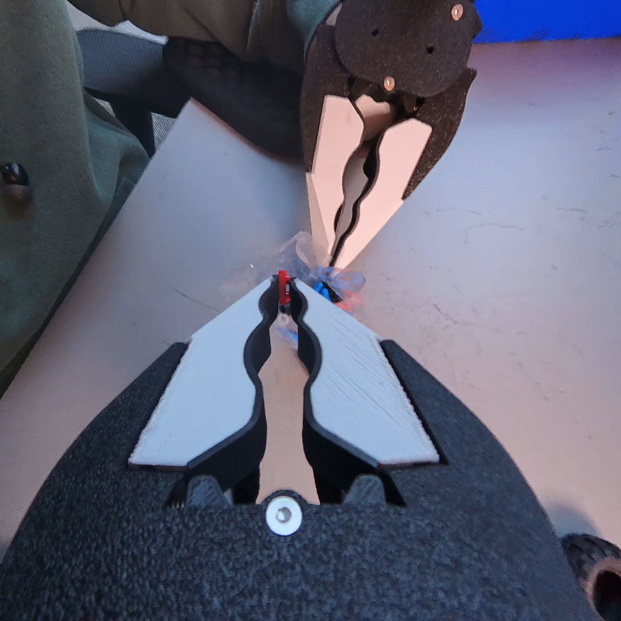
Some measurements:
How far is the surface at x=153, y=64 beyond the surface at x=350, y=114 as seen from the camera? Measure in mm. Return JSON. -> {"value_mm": 178}
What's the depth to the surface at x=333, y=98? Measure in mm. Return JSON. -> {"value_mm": 177}
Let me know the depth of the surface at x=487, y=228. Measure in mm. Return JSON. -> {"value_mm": 288}
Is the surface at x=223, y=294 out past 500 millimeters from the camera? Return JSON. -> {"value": false}
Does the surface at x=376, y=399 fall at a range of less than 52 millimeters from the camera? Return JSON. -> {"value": false}
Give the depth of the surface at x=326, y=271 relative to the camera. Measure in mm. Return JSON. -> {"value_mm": 202}
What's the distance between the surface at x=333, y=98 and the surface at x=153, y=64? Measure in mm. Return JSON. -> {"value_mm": 317}
